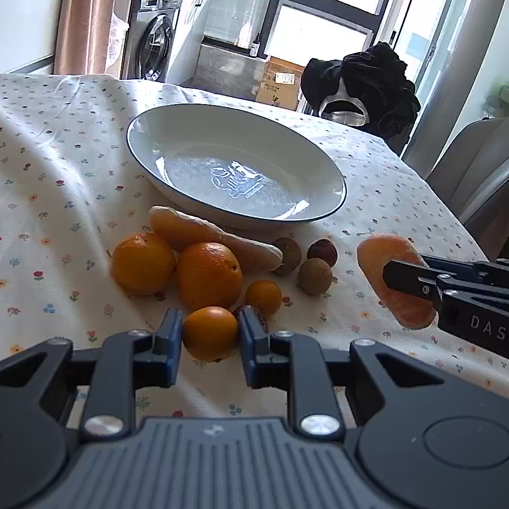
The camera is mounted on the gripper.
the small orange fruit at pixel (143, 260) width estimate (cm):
3.8
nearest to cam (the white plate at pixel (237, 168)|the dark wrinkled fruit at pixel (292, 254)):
dark wrinkled fruit
